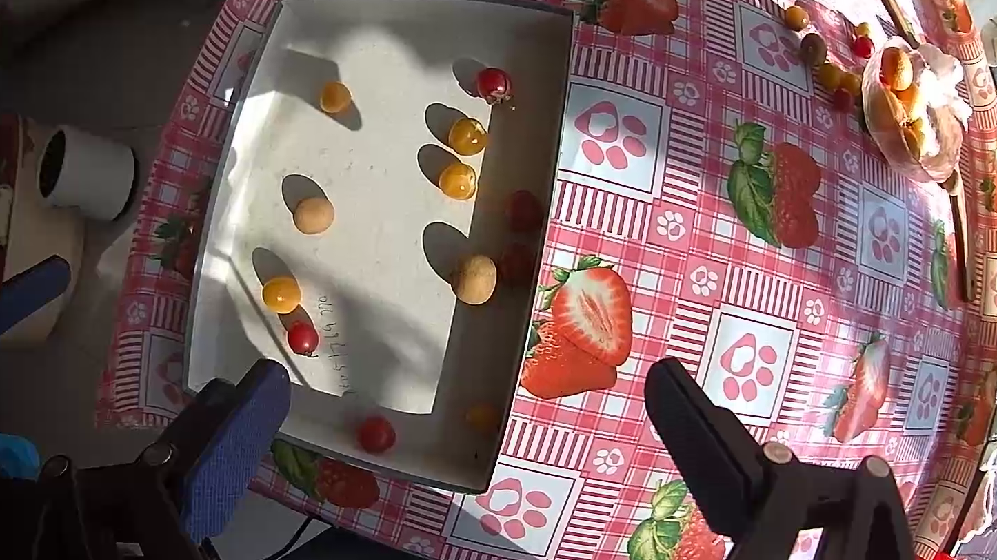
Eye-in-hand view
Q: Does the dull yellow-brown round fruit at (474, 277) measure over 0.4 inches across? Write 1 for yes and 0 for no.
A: 1
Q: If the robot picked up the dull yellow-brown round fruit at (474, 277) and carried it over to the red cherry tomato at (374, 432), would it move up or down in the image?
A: Down.
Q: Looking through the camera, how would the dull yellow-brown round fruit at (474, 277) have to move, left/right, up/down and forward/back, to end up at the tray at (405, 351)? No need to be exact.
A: Left 2 inches; down 2 inches; forward 1 inch.
